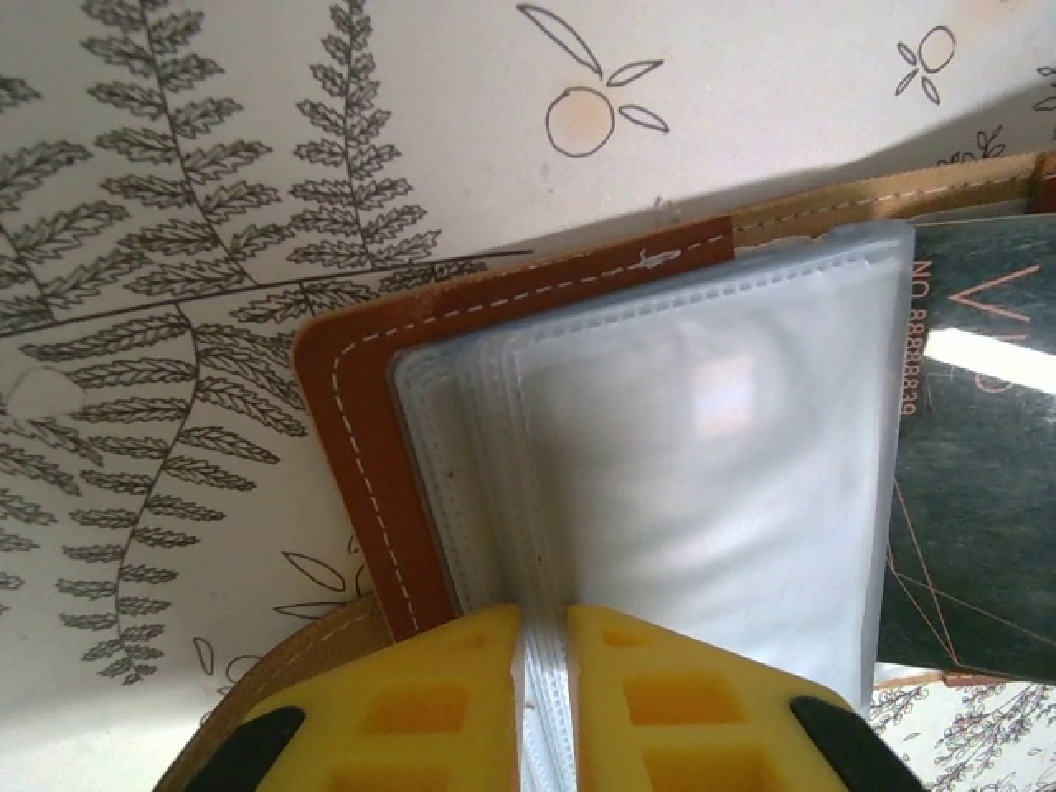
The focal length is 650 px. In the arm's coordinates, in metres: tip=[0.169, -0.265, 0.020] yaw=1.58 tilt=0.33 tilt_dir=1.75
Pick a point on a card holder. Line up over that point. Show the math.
Card holder: at (665, 452)
Going straight down, the gripper lands at: (526, 591)
Offset right in the image ≈ 0.017 m
Offset up in the image ≈ 0.028 m
Image right, in the arm's axes = (cos(yaw), sin(yaw)) = (cos(1.58), sin(1.58)) = (-0.009, 1.000)
Image up, in the arm's axes = (-sin(yaw), cos(yaw)) = (-1.000, -0.009)
Move = offset right × image right + offset up × image up = 0.017 × (-0.009, 1.000) + 0.028 × (-1.000, -0.009) = (-0.028, 0.017) m
Goal = tip + move = (0.169, -0.265) + (-0.028, 0.017) = (0.141, -0.248) m
Length of the move = √((-0.028)² + 0.017²) = 0.033 m
Lined up before moving (within 0.02 m)? 0.033 ≥ 0.02, so no
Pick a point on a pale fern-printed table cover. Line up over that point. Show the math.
Pale fern-printed table cover: at (228, 172)
Going straight down, the gripper lands at: (526, 591)
Offset right in the image ≈ -0.031 m
Offset up in the image ≈ 0.064 m
Image right, in the arm's axes = (cos(yaw), sin(yaw)) = (cos(1.58), sin(1.58)) = (-0.009, 1.000)
Image up, in the arm's axes = (-sin(yaw), cos(yaw)) = (-1.000, -0.009)
Move = offset right × image right + offset up × image up = -0.031 × (-0.009, 1.000) + 0.064 × (-1.000, -0.009) = (-0.064, -0.032) m
Goal = tip + move = (0.169, -0.265) + (-0.064, -0.032) = (0.105, -0.297) m
Length of the move = √((-0.064)² + (-0.032)²) = 0.072 m
Lined up before moving (within 0.02 m)? 0.072 ≥ 0.02, so no
